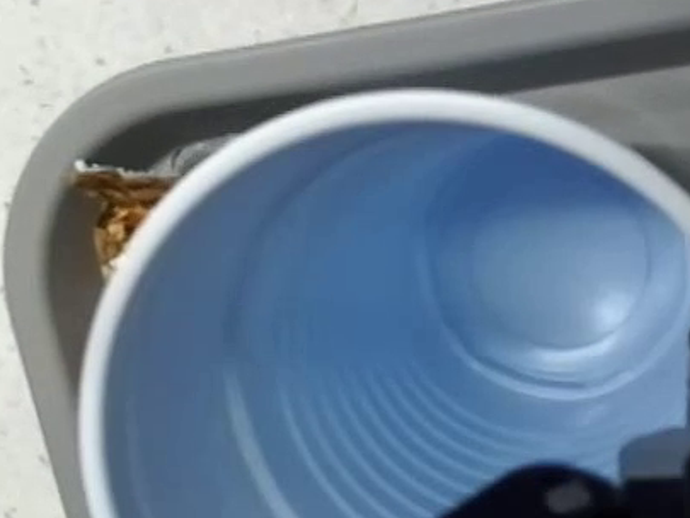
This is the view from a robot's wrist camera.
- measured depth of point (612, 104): 26.5 centimeters
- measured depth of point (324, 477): 21.0 centimeters
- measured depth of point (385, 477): 22.0 centimeters
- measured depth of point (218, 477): 19.3 centimeters
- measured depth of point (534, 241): 24.7 centimeters
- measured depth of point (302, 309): 21.5 centimeters
